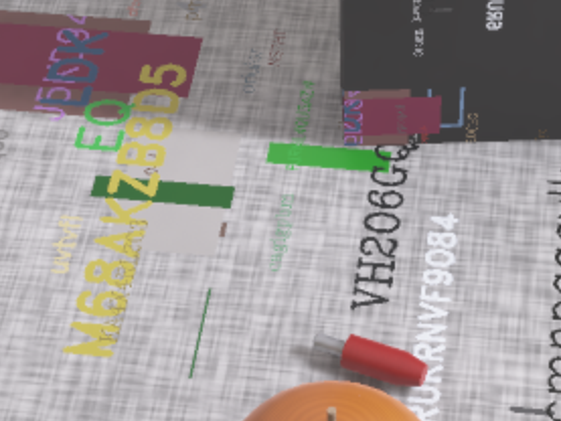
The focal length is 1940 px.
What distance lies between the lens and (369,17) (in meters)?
0.640

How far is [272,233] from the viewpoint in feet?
2.153

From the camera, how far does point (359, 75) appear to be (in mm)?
659

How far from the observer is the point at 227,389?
61.0 cm

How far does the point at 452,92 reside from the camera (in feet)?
2.183

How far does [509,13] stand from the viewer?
64.0 cm
